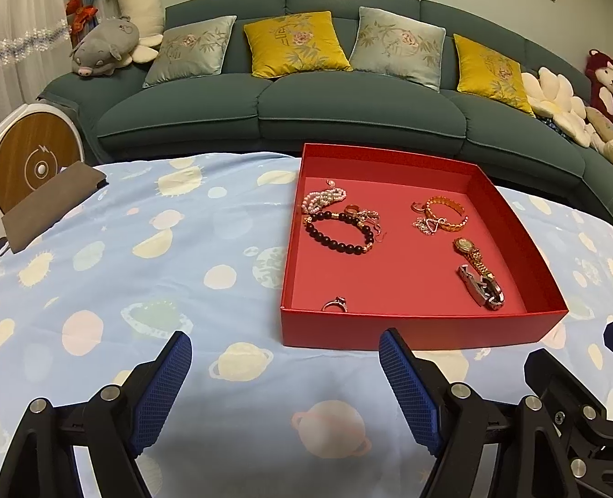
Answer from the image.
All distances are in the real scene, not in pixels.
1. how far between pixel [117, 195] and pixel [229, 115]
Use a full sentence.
From pixel [117, 195] to pixel [229, 115] it is 24.3in.
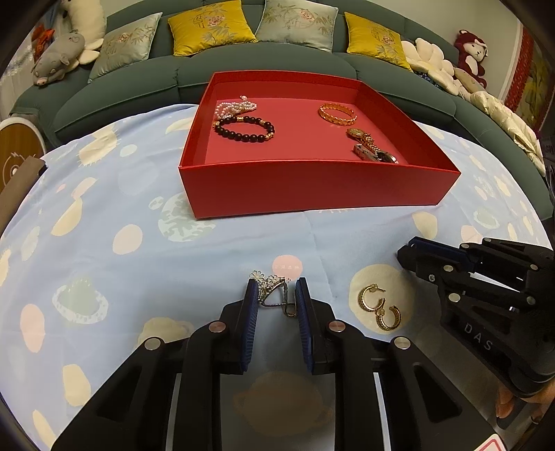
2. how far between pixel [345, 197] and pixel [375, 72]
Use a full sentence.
From pixel [345, 197] to pixel [375, 72] it is 36.5in.
